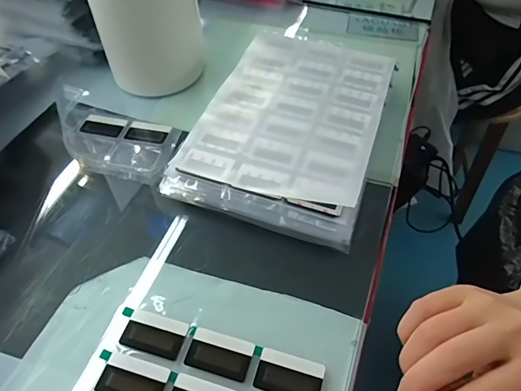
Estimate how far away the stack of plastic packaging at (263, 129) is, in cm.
49.9
